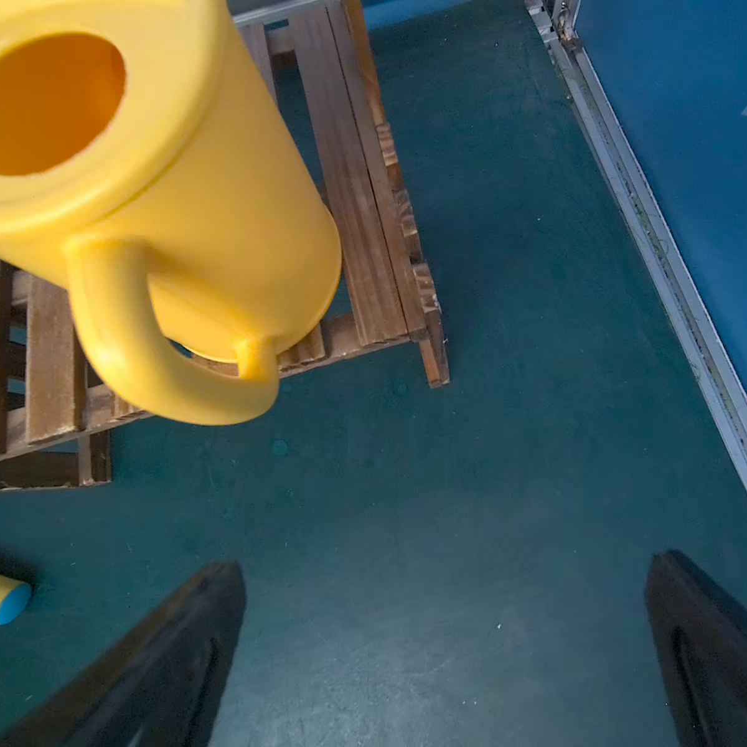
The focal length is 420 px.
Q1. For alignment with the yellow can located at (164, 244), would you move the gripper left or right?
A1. left

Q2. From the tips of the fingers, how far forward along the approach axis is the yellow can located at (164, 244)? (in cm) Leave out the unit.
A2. 5.0

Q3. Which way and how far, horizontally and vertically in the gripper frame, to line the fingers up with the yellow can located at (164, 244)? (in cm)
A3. left by 7.4; up by 6.4

